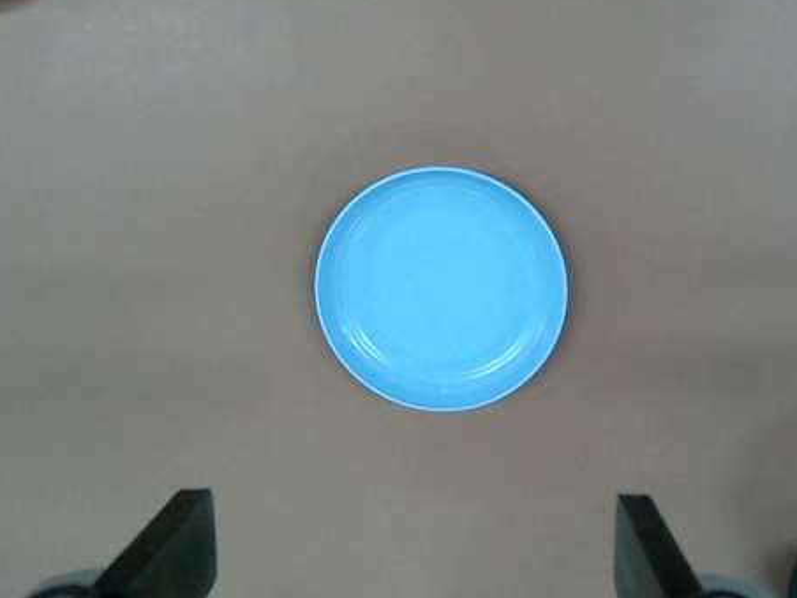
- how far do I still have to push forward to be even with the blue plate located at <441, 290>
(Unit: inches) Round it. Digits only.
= 16
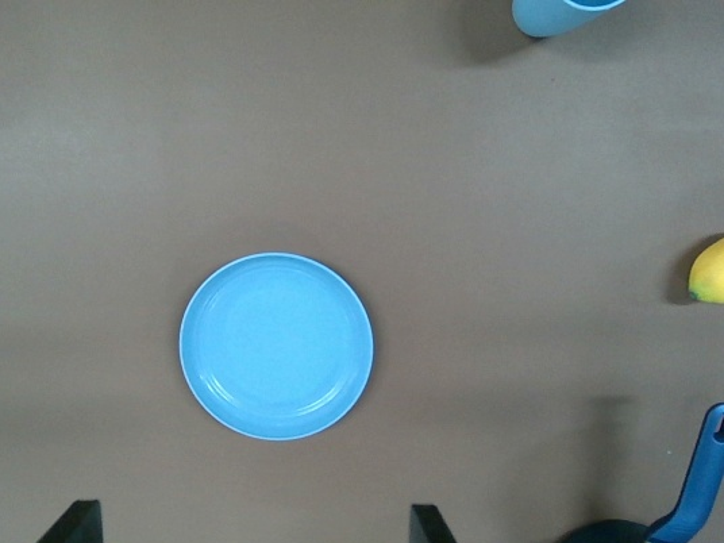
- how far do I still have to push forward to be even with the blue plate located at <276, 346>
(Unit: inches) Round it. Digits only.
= 15
